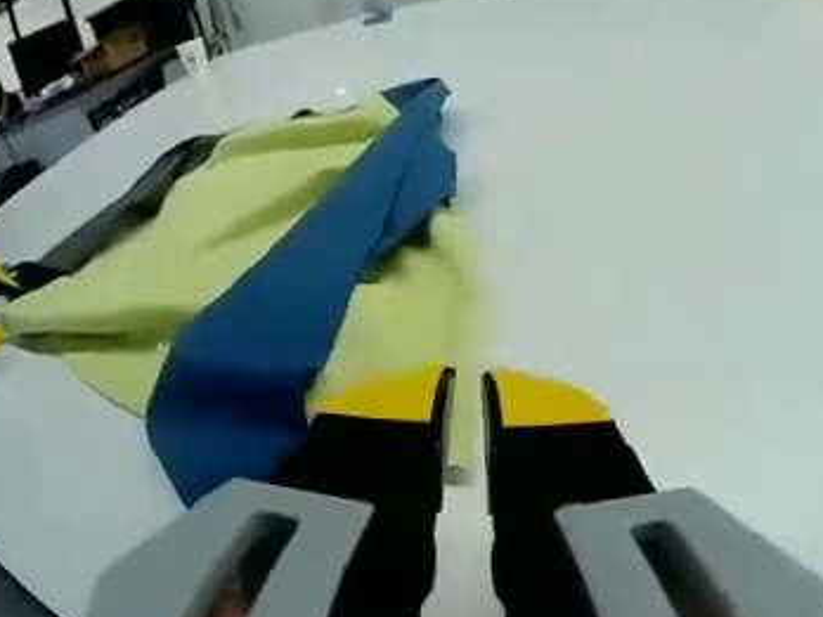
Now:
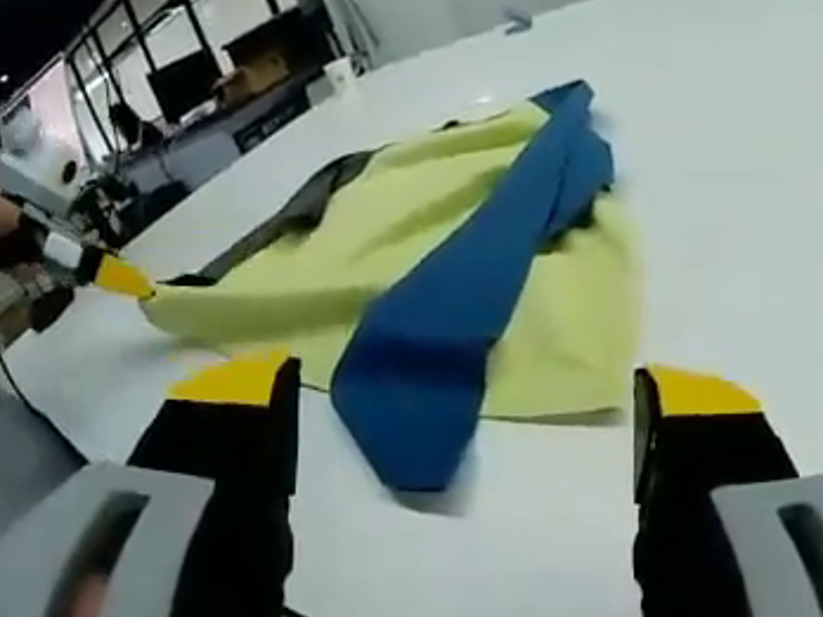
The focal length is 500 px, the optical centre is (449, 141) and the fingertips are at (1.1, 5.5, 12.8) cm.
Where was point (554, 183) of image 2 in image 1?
[390, 192]
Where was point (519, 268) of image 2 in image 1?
[344, 288]
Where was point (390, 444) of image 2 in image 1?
[204, 481]
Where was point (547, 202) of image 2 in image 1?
[381, 213]
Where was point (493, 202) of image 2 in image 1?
[325, 208]
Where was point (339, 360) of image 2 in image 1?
[154, 381]
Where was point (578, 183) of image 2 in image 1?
[415, 195]
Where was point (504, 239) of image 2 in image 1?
[334, 252]
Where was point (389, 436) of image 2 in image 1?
[203, 470]
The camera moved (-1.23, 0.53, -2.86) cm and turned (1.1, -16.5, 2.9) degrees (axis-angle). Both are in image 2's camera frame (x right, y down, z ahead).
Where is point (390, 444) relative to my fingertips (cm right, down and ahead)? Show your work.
Match in image 1: (204, 481)
Lens distortion: too large to triangulate
Depth ≈ 18.3 cm
Right of the camera ≈ -2.5 cm
Down from the camera ≈ 12.8 cm
From the fingertips = (right, down, depth) - fingertips = (-2.5, 12.8, 18.3) - (1.1, 5.5, 12.8) = (-3.6, 7.3, 5.5) cm
Is that point where the fingertips would close? no
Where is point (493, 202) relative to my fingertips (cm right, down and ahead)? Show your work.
Match in image 1: (325, 208)
Lens distortion: too large to triangulate
Depth ≈ 32.4 cm
Right of the camera = (x - centre x) · depth / focal length = (493 - 449) · 32.4 / 500 = 2.9 cm
Down from the camera = (y - centre y) · depth / focal length = (202 - 141) · 32.4 / 500 = 4.0 cm
From the fingertips = (right, down, depth) - fingertips = (2.9, 4.0, 32.4) - (1.1, 5.5, 12.8) = (1.8, -1.5, 19.6) cm
Is that point where the fingertips would close? no
